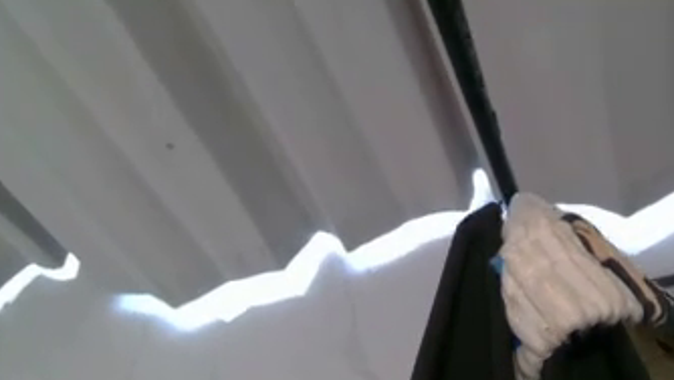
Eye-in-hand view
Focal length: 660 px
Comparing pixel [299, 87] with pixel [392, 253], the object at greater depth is pixel [392, 253].
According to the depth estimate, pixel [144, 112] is one hundred twenty centimetres from the camera.
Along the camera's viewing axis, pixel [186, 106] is one hundred twenty-one centimetres out.
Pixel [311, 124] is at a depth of one hundred twenty-three centimetres.
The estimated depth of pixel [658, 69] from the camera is one hundred seven centimetres.
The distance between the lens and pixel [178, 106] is one hundred twenty centimetres.
